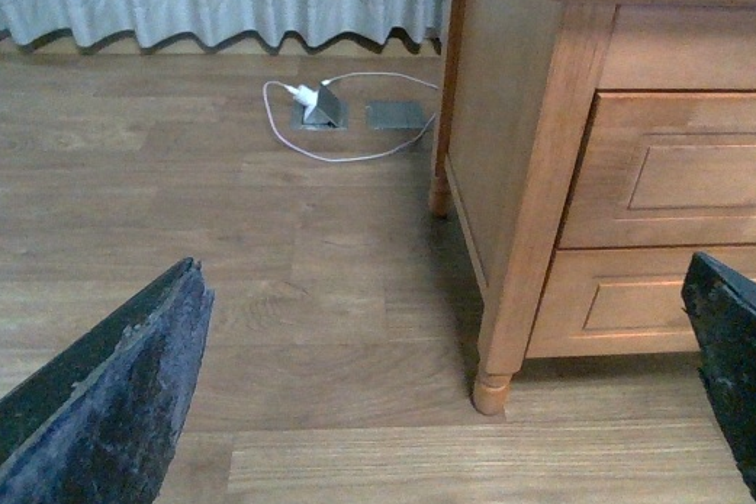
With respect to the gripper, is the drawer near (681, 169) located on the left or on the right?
Right.

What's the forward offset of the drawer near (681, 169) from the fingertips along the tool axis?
31.9cm.

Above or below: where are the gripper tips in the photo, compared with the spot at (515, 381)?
Above.

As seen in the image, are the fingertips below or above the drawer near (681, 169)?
Below.

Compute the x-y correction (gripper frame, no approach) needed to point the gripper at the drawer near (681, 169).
Right 23.0cm / down 16.6cm.

